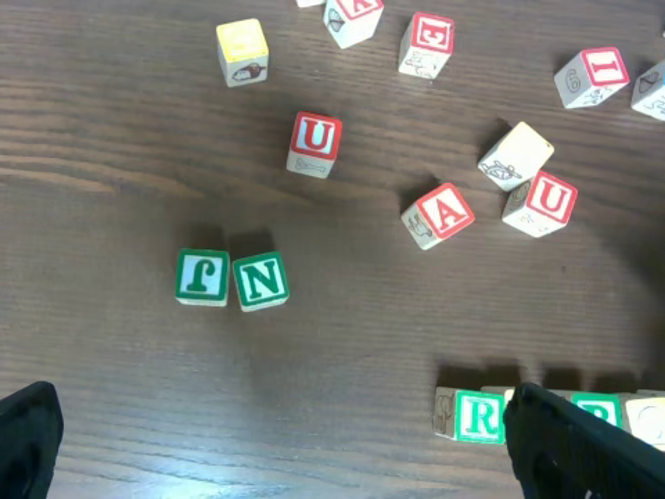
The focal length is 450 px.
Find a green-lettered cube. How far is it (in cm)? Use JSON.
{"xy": [202, 264], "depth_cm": 26.8}
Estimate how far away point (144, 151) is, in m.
0.313
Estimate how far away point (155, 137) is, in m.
0.316
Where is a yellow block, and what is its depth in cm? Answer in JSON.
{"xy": [240, 35], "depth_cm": 30.3}
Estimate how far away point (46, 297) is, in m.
0.286
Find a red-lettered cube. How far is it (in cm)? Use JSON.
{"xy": [437, 216], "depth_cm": 28.5}
